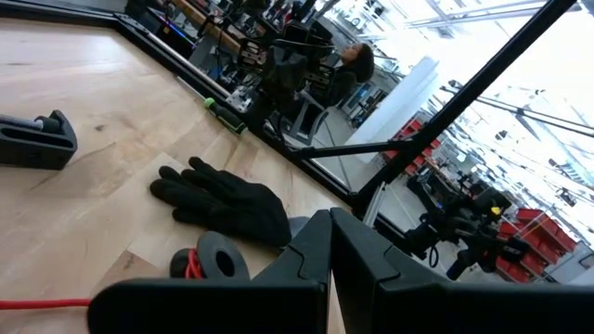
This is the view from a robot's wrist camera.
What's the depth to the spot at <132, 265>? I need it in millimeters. roughly 257 millimeters
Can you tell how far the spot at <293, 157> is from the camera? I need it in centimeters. roughly 77.3 centimeters
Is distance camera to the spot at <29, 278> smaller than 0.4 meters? yes
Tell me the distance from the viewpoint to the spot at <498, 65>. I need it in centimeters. roughly 69.3 centimeters
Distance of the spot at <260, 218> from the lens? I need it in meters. roughly 0.388 meters
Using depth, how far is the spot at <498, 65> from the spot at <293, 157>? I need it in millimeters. roughly 530 millimeters
